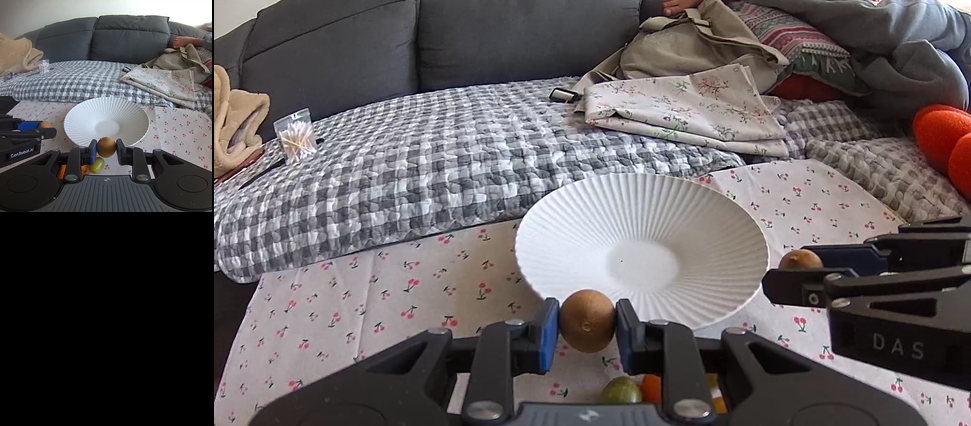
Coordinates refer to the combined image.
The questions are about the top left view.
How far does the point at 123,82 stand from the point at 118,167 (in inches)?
13.18

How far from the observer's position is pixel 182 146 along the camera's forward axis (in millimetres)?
250

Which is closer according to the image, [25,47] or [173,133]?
[173,133]

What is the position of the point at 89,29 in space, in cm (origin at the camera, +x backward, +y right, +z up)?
(-86.1, -13.6, 63.4)

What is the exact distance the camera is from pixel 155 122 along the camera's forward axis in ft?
1.112

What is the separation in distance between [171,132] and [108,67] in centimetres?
54.7

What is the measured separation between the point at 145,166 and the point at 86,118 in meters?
0.287

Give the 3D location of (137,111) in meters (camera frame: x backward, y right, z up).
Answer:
(-0.336, 0.089, -0.015)

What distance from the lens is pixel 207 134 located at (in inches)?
9.93

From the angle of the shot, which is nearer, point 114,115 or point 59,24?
point 114,115

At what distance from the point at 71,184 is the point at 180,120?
37.2 centimetres

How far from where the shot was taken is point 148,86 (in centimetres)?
42.5

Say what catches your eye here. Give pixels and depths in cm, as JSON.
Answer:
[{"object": "green fruit", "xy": [97, 165], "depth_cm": 21.1}]

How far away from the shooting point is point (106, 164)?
23.3 centimetres

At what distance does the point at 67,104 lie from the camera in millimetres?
438

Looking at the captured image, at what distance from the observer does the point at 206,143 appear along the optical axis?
0.230 m

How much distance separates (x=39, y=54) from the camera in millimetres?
888

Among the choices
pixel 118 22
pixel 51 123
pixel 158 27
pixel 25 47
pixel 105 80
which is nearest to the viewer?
pixel 51 123
